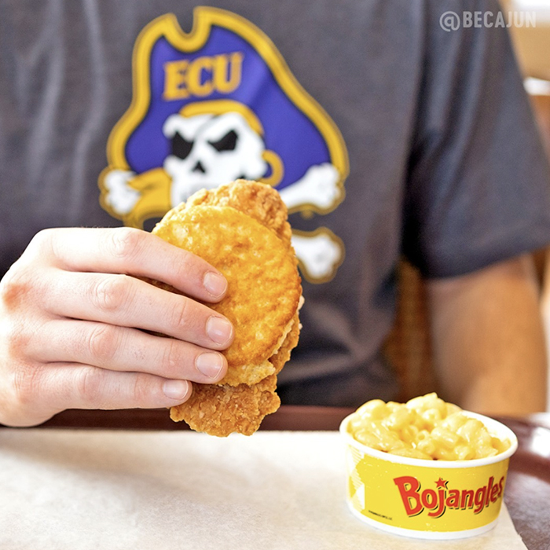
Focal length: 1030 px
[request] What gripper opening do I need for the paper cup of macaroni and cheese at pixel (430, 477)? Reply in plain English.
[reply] roughly 9.0cm
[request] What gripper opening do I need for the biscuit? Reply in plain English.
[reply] About 7.7cm.
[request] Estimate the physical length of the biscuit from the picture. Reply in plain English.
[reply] Around 13.2cm, longest side.
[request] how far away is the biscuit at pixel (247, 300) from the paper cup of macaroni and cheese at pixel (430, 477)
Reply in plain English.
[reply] That's roughly 14.2cm.
